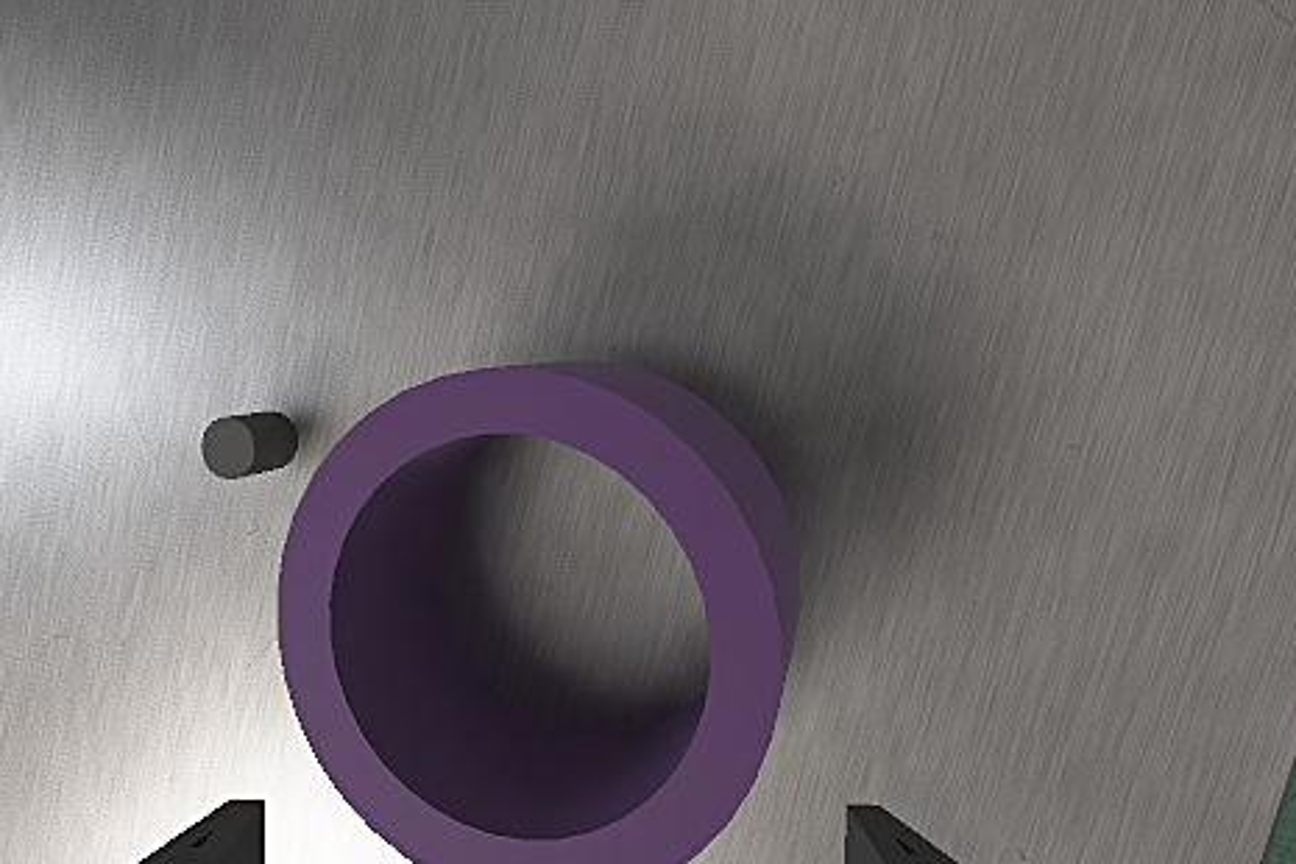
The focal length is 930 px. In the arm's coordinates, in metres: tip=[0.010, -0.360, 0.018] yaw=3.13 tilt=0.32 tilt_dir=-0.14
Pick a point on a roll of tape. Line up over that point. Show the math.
Roll of tape: at (433, 706)
Where the gripper would land: (711, 590)
Error right in the image: about -0.058 m
Error up in the image: about -0.025 m
Image right, in the arm's axes = (cos(yaw), sin(yaw)) = (cos(3.13), sin(3.13)) = (-1.000, 0.012)
Image up, in the arm's axes = (-sin(yaw), cos(yaw)) = (-0.012, -1.000)
Move = error right * image right + error up * image up = -0.058 * (-1.000, 0.012) + (-0.025) * (-0.012, -1.000) = (0.058, 0.024) m
New position = tip + move = (0.010, -0.360) + (0.058, 0.024) = (0.068, -0.336) m
Length of the move = sqrt(0.058^2 + 0.024^2) = 0.063 m
Lined up before the move (within 0.02 m)? 0.063 >= 0.02, so no
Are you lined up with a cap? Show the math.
Cap: at (249, 444)
Where the gripper would land: (711, 590)
Error right in the image: about -0.109 m
Error up in the image: about 0.030 m
Image right, in the arm's axes = (cos(yaw), sin(yaw)) = (cos(3.13), sin(3.13)) = (-1.000, 0.012)
Image up, in the arm's axes = (-sin(yaw), cos(yaw)) = (-0.012, -1.000)
Move = error right * image right + error up * image up = -0.109 * (-1.000, 0.012) + 0.030 * (-0.012, -1.000) = (0.109, -0.031) m
New position = tip + move = (0.010, -0.360) + (0.109, -0.031) = (0.119, -0.391) m
Length of the move = sqrt(0.109^2 + (-0.031)^2) = 0.113 m
Lined up (within 0.02 m)? 0.113 >= 0.02, so no
